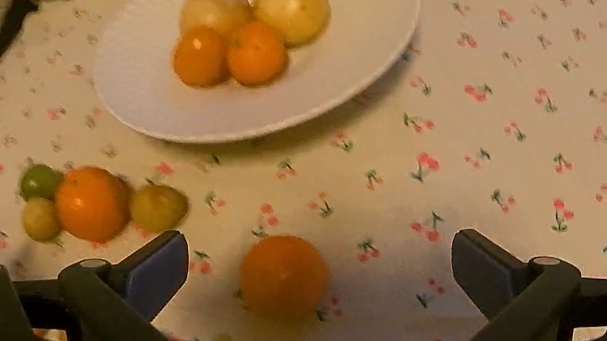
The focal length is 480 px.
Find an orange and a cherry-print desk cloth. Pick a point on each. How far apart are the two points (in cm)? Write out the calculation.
Orange: pixel (282, 276), depth ≈ 19.1 cm
Cherry-print desk cloth: pixel (599, 111), depth ≈ 25.6 cm
Gap in the image plane ≈ 19.9 cm
Depth gap = 25.6 − 19.1 = 6.5 cm
Distance = √(gap in the image plane² + depth gap²) = √(19.9² + 6.5²) = 20.9 cm
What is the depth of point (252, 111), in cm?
26.4
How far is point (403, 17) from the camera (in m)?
0.266
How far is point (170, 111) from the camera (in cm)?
26.7
